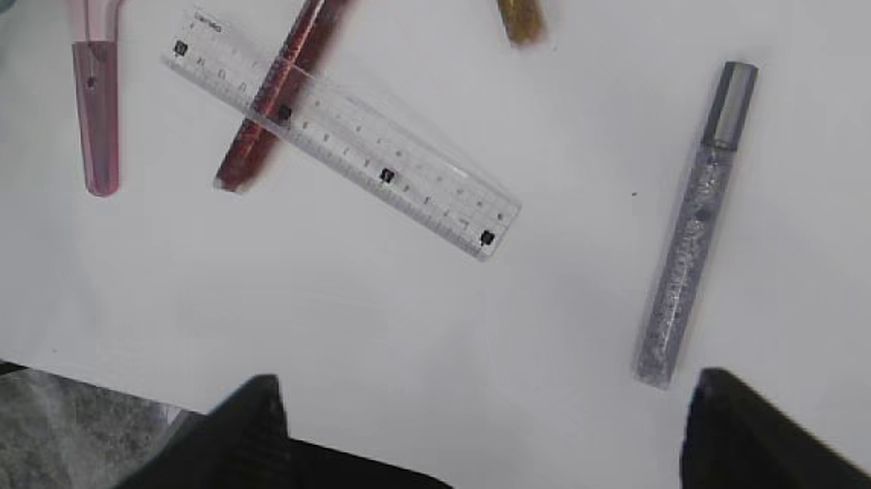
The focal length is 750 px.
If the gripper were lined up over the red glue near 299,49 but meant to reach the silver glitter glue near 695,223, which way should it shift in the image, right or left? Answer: right
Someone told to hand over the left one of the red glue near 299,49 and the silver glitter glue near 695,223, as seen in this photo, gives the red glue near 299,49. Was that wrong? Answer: no
